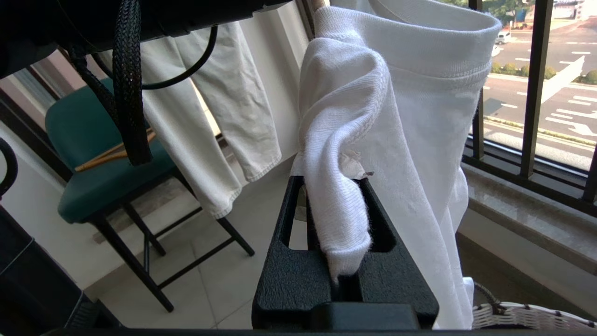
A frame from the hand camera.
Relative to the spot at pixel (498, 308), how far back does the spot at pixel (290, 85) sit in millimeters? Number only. 935
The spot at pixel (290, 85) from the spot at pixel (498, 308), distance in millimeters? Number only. 1254
